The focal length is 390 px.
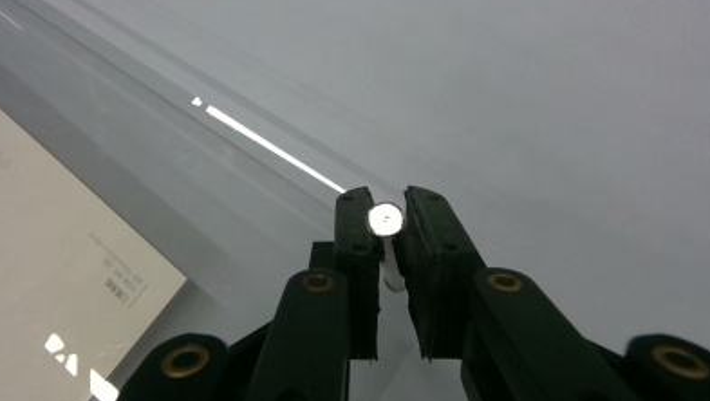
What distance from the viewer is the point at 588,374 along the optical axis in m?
0.05

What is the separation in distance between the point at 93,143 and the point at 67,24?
0.08 m

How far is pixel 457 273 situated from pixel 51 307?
0.499 ft

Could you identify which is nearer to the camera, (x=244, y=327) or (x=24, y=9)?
(x=244, y=327)

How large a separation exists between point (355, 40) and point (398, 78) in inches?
1.16

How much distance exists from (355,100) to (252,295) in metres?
0.09

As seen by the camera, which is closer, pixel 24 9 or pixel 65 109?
pixel 65 109

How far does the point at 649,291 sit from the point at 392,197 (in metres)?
0.09

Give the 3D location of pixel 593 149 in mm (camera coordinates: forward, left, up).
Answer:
(151, -92, 20)

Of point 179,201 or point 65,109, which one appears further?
point 65,109

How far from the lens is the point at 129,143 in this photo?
170mm

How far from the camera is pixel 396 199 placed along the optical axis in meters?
0.15

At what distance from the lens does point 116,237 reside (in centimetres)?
15.3

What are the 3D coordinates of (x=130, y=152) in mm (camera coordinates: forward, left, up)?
(168, 97, 21)

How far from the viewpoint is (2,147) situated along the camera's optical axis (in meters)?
0.17

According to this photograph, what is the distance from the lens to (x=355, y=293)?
8.0 centimetres

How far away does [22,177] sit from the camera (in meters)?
0.17

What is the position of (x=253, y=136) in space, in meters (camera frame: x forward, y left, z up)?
(0.166, 0.043, 0.027)

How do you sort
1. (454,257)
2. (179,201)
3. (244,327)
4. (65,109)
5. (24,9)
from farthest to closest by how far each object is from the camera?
(24,9)
(65,109)
(179,201)
(244,327)
(454,257)

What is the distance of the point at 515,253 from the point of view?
0.14 m

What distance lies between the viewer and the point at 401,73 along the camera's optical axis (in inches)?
6.73

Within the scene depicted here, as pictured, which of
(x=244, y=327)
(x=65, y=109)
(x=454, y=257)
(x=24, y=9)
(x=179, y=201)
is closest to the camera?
(x=454, y=257)

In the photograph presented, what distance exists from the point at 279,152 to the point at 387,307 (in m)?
0.08
